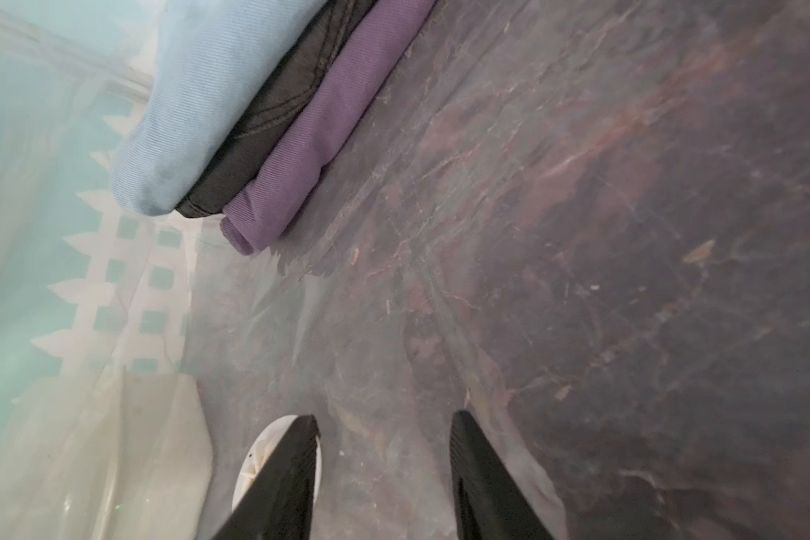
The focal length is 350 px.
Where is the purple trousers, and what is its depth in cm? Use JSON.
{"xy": [339, 101], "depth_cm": 20.3}
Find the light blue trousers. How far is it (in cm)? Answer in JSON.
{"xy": [215, 73], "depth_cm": 17.7}
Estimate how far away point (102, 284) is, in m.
0.468
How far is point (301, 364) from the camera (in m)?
0.215
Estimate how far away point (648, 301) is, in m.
0.089
